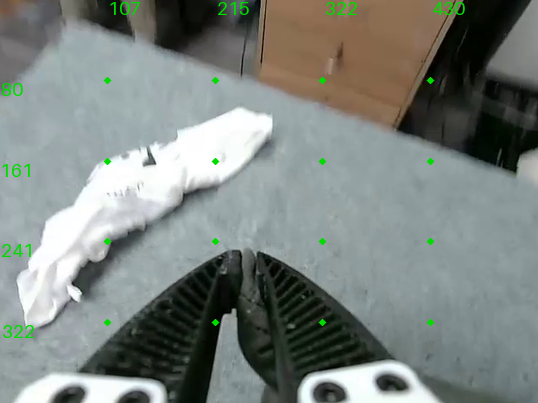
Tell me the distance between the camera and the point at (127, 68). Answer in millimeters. 637mm.
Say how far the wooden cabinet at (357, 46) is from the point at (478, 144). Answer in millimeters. 577mm.
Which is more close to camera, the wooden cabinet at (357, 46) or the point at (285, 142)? The point at (285, 142).
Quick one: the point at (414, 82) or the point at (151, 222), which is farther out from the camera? The point at (414, 82).
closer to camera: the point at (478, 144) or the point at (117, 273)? The point at (117, 273).
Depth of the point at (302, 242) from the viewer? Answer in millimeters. 457mm.
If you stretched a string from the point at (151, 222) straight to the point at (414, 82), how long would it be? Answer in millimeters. 898mm.
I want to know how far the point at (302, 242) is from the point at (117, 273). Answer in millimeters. 208mm.
